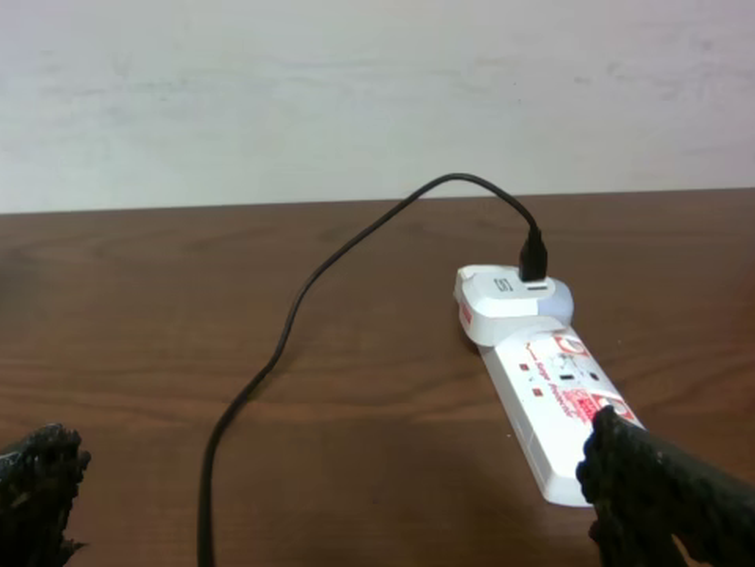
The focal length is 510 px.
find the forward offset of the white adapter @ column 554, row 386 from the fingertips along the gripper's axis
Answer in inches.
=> 7.0 inches.
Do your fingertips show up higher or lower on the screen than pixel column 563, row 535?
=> Higher.
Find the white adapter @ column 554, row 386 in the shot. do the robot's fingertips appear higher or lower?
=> Lower.
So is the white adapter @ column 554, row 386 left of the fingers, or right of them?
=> Right.
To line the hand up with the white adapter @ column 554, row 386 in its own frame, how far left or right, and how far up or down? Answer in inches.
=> Right: 5.5 inches, then down: 4.3 inches.
